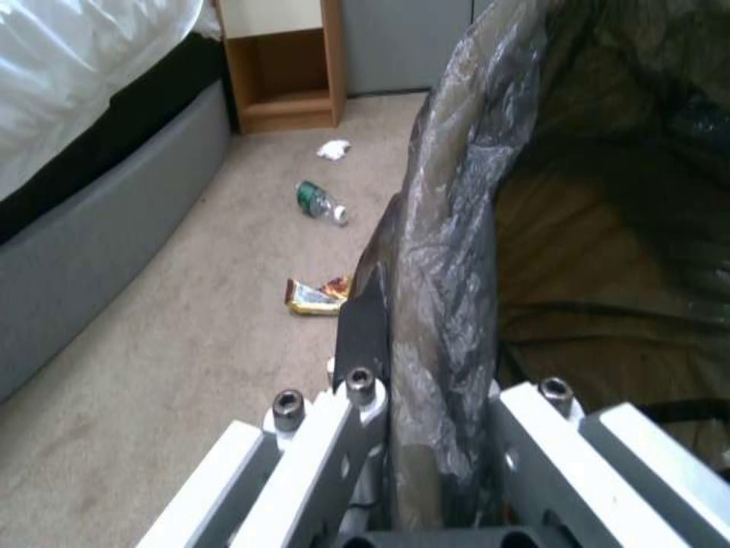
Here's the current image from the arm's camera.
Answer this for the image: the surface at <144, 141> closer to the camera than the surface at <96, 31>?
Options: Yes | No
Answer:
No
What's farther from the viewpoint: the surface at <265, 345> or the surface at <440, 45>?
Options: the surface at <440, 45> | the surface at <265, 345>
Answer:
the surface at <440, 45>
The surface at <96, 31> from the surface at <185, 24>, distance?
Options: 20.0 in | 12.9 in | 31.1 in | 8.3 in
Answer:
12.9 in
